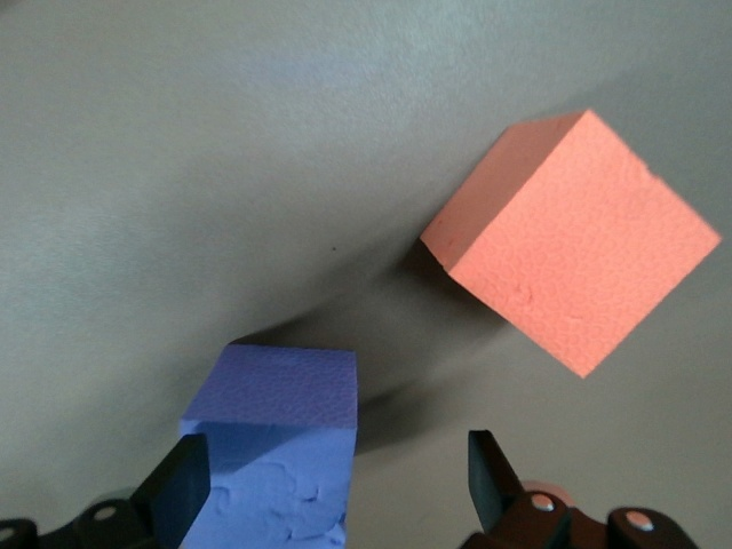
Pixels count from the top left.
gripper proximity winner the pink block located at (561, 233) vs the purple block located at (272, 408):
the purple block
